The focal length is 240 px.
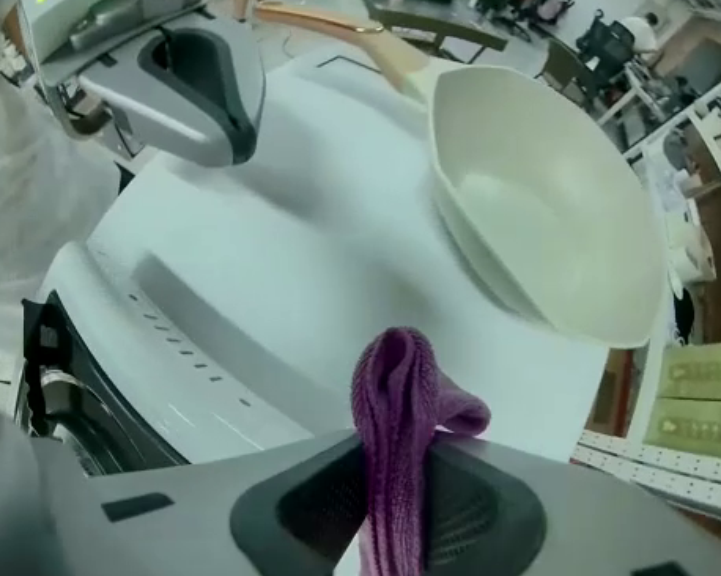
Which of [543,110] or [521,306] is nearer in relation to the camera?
[521,306]

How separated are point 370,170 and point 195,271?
0.19m

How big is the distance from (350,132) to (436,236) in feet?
0.51

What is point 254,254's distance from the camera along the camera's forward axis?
0.20m

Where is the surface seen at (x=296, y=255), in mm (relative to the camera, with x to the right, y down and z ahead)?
(-55, -28, 206)

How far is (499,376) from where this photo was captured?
0.19m

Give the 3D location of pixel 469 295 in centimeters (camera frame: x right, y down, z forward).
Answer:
(10.1, 0.5, 20.7)

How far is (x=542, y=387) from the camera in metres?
0.19

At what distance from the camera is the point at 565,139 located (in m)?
0.21

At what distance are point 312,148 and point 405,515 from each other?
29.7 cm

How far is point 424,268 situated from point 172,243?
23.9cm

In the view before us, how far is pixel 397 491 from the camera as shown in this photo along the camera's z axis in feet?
0.22

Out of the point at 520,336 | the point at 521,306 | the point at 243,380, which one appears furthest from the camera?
the point at 520,336

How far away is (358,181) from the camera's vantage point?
0.23 m

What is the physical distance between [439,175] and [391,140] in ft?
0.51

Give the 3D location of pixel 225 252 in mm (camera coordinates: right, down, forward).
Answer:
(-120, -33, 203)

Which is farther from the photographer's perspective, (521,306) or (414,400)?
(521,306)

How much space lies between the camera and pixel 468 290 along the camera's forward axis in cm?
20.8

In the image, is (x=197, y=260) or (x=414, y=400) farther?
(x=197, y=260)

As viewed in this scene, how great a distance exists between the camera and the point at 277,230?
211mm

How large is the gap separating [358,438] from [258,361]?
0.406 ft

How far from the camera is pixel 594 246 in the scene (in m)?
0.22

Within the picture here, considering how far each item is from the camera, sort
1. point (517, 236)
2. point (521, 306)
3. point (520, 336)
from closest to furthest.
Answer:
point (521, 306)
point (520, 336)
point (517, 236)
